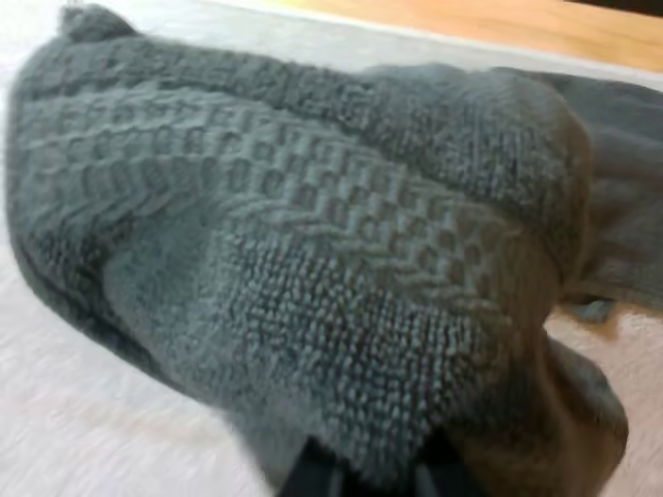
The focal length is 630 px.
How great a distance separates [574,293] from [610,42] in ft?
0.58

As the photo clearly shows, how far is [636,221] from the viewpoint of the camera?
1.207 feet

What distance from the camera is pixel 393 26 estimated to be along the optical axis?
426mm

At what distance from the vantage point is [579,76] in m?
0.41

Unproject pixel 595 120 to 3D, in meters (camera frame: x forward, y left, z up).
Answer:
(0.407, -0.164, 0.088)

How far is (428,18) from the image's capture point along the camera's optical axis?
0.43 meters

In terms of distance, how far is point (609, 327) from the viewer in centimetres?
36.3

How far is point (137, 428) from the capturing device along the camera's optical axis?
0.36 meters

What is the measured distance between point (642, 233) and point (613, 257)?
2.2 cm

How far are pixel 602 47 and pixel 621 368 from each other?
211 mm

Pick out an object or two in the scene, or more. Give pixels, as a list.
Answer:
- towel (301, 249)

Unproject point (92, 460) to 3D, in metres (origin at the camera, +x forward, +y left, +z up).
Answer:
(0.353, 0.137, -0.112)

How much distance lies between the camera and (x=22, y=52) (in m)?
0.43

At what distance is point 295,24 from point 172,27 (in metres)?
0.08

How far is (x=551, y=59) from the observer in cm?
41.6
